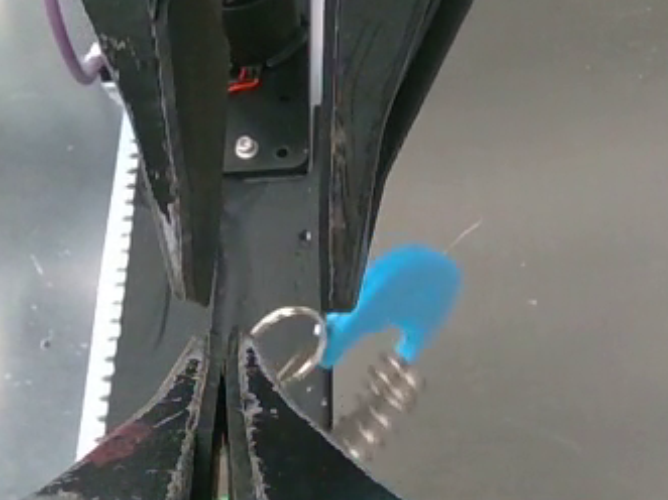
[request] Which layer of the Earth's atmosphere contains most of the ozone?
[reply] The stratosphere
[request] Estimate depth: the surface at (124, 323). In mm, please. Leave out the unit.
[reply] 426
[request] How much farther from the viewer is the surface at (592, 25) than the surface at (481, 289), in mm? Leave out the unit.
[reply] 67
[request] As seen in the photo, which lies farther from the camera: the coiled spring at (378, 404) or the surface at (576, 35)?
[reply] surface at (576, 35)
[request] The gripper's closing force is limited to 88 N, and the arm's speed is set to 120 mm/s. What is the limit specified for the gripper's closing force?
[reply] The gripper's closing force is limited to 88 N.
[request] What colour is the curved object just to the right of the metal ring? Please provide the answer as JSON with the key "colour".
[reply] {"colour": "blue"}
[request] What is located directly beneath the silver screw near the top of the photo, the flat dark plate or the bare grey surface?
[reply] The flat dark plate is directly beneath the silver screw.
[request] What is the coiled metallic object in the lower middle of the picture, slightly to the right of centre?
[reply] It is a metal spring.
